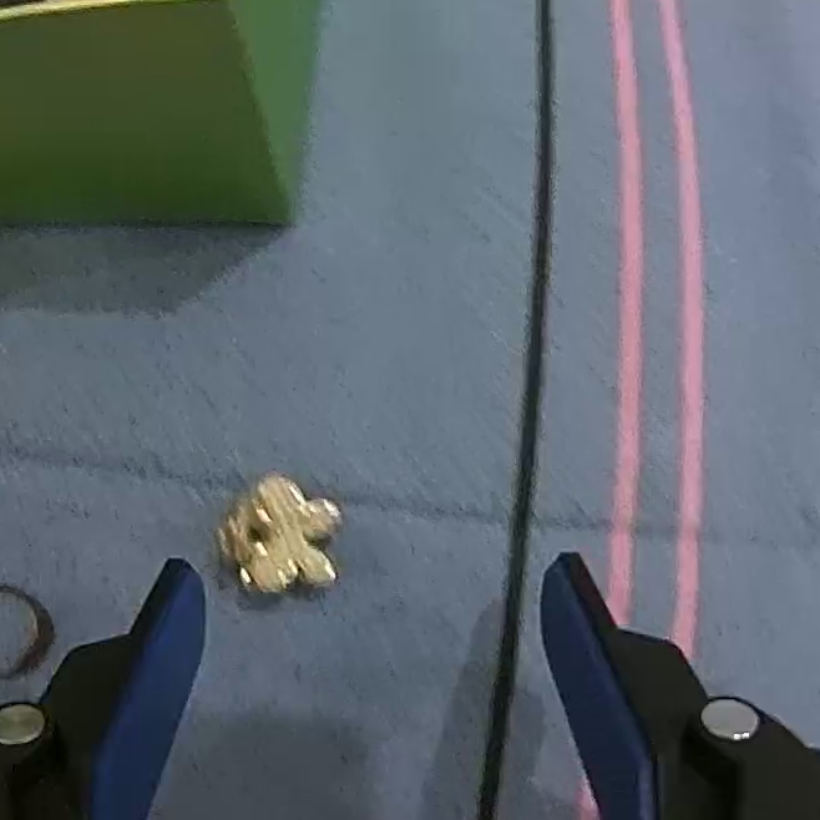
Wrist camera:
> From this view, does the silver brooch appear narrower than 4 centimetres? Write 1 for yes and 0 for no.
1
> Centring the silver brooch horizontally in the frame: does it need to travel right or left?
right
